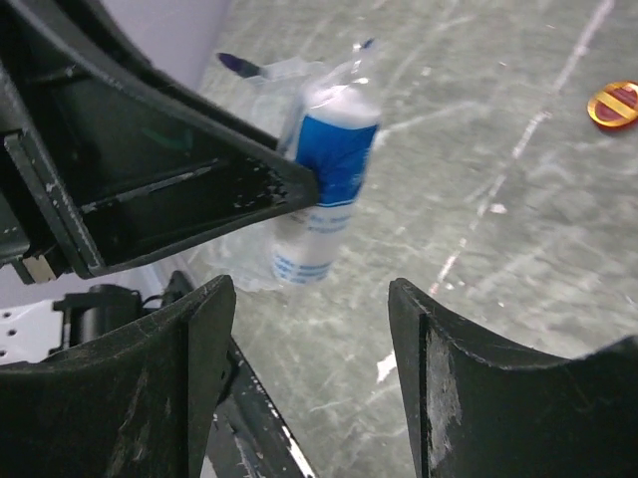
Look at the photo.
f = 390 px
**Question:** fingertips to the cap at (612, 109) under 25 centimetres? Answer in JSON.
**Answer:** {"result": true}

